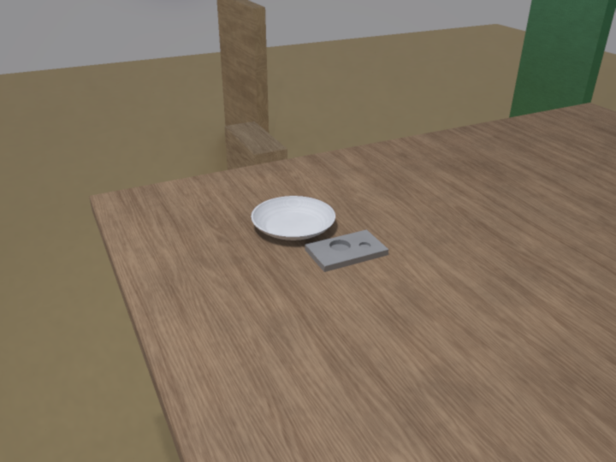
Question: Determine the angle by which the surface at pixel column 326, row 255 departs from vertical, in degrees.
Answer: 90

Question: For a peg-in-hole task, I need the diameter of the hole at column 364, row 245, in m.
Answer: 0.015

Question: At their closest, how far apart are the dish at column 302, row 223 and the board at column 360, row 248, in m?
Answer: 0.009

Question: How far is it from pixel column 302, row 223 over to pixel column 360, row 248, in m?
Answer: 0.105

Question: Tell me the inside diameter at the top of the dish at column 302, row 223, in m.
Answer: 0.110

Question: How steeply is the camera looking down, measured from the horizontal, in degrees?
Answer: 30

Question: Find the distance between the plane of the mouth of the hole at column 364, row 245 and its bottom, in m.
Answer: 0.004

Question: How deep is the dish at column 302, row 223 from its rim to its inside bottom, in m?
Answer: 0.016

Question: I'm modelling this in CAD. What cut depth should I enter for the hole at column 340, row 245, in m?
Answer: 0.007

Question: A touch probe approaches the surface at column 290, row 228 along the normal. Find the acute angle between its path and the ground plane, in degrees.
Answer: 90

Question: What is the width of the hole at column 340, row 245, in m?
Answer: 0.027

